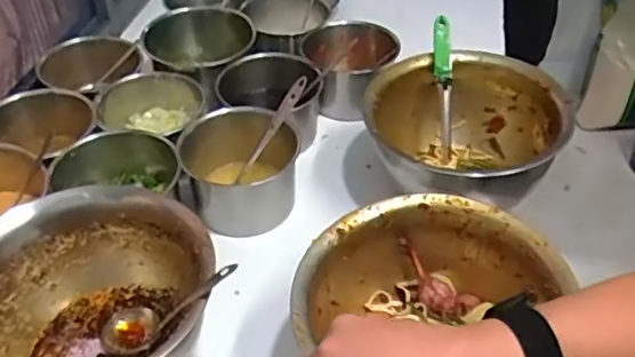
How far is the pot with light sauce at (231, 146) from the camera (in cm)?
93.0
